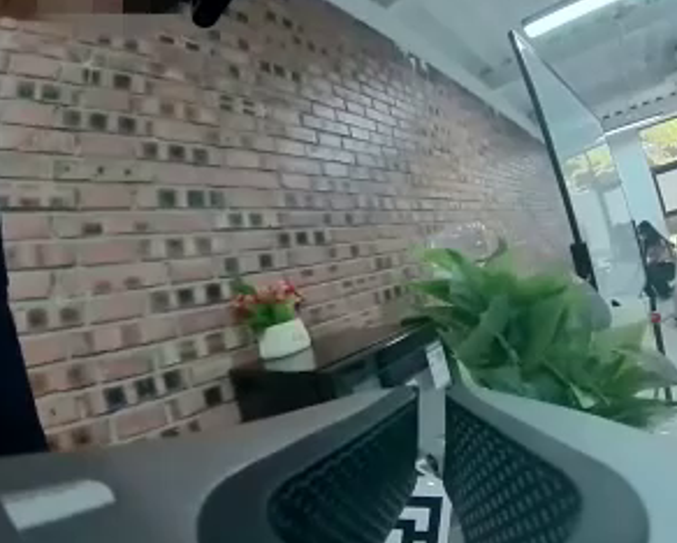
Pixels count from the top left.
Q1. What's the depth to the surface at x=244, y=249?
[A] 6.736 m
[B] 1.015 m
[C] 3.584 m
[D] 1.907 m
A1. B

Q2. Of the two, the surface at x=446, y=68 and the surface at x=263, y=161, which one is farther back?
[A] the surface at x=263, y=161
[B] the surface at x=446, y=68
A2. B

Q3. Estimate the extra distance from the camera to the surface at x=335, y=75 compared with the surface at x=295, y=258.
[A] 0.423 m
[B] 0.264 m
[C] 0.165 m
A3. B

Q4. Could you estimate how far the surface at x=457, y=200 is from the camera?
[A] 0.998 m
[B] 1.948 m
A4. B

Q5. Give me the range from the camera to the surface at x=314, y=358.
[A] 0.771 m
[B] 0.359 m
A5. A

